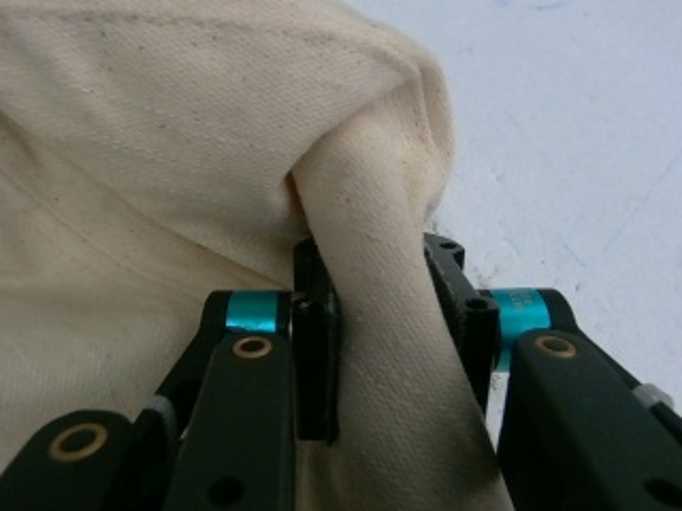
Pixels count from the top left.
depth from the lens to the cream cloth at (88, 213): 3.6 inches
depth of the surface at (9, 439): 3.5 inches
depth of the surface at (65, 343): 3.3 inches
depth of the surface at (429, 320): 3.2 inches
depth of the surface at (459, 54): 6.4 inches
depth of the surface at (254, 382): 2.5 inches
